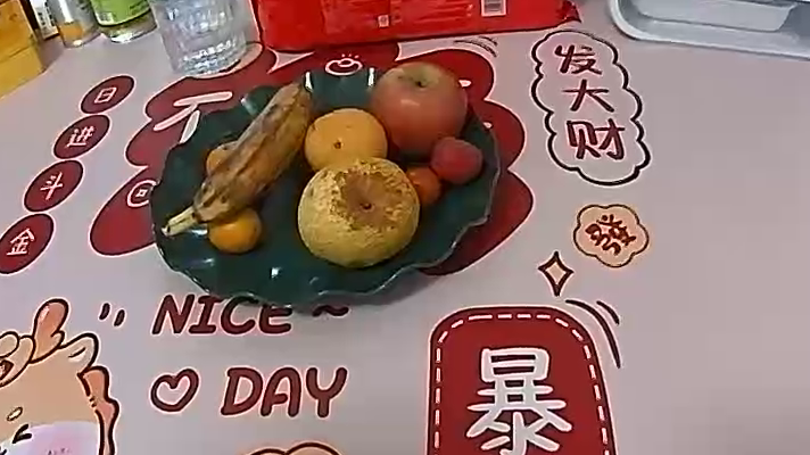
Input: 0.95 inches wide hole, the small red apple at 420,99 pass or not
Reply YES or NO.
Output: NO
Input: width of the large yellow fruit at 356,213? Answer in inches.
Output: 2.8 inches
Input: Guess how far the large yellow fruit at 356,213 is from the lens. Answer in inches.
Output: 15.6 inches
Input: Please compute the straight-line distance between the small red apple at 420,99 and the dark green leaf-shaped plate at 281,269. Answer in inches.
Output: 5.7 inches
